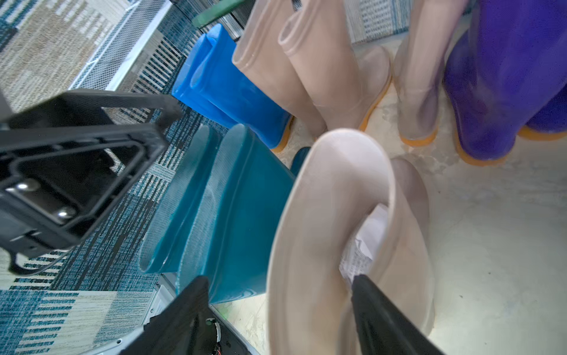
Along the gripper's forward direction, how far do the fingertips have left to the paper-stuffed beige boot at column 345, row 82 (cm)?

30.4

Measure the sideways offset of the paper-stuffed beige boot at column 345, row 82 from the jaws. Report lengths in cm. Use signs: + is right.

10.7

Which vertical adjustment, up or down in the camera picture, aims the jaws straight at the paper-stuffed beige boot at column 345, row 82?

up

